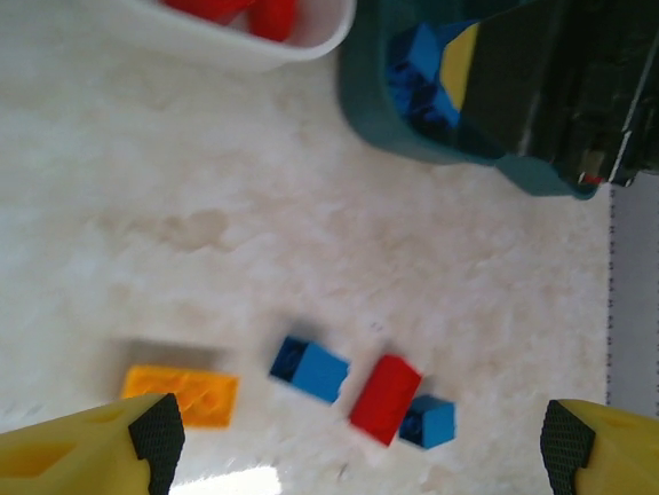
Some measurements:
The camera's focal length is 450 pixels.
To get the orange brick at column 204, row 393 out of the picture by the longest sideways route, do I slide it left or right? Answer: right
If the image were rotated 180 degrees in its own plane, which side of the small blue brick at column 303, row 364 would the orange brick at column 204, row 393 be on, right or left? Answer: right
